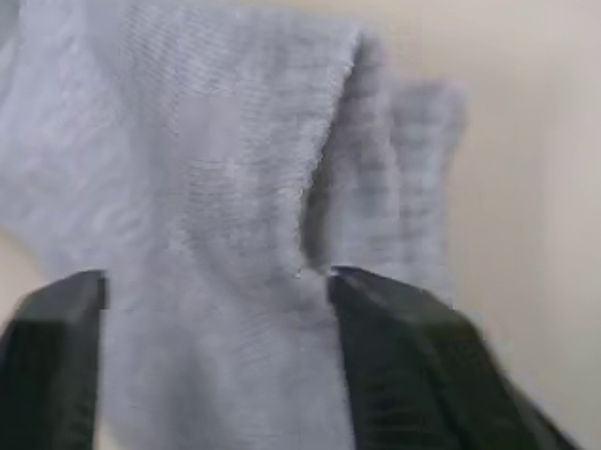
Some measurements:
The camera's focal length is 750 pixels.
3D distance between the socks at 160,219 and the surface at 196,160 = 1.9 cm
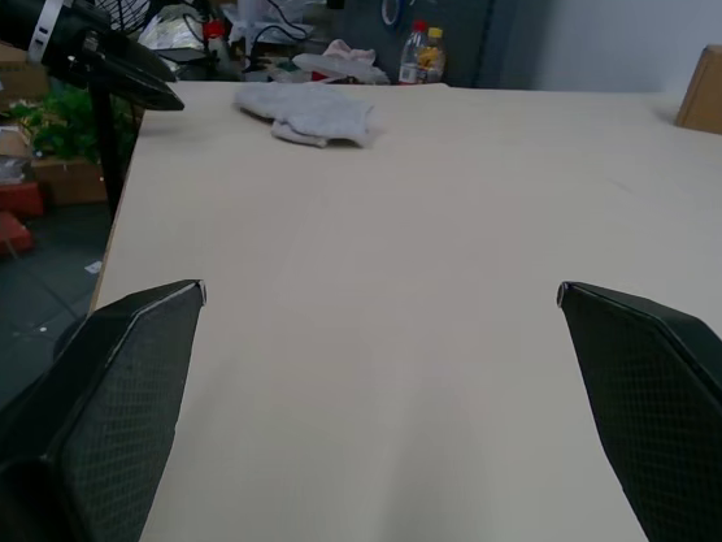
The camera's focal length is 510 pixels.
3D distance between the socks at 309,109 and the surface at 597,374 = 44.0 cm
